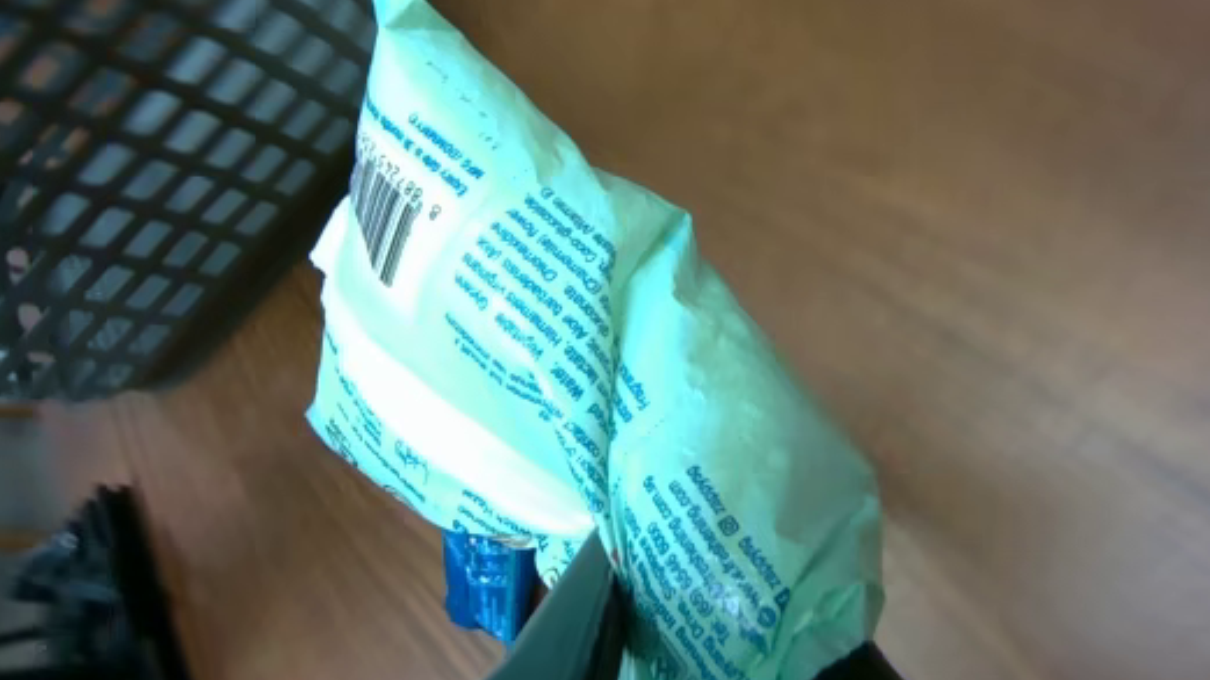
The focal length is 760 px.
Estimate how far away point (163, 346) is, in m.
0.500
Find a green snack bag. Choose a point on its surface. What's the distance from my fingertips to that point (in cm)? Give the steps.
Where the fingertips would meet: at (692, 569), depth ≈ 9.5 cm
Green snack bag: at (558, 393), depth ≈ 9.0 cm
Forward = object depth − fingertip depth = 9.0 − 9.5 = -0.5 cm
Right of the fingertips ≈ -1.6 cm
Down from the fingertips ≈ -2.3 cm
Distance = √(forward² + right² + down²) = √((-0.5)² + (-1.6)² + (-2.3)²) = 2.8 cm
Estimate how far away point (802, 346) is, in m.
0.365
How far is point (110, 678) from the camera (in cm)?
42.3
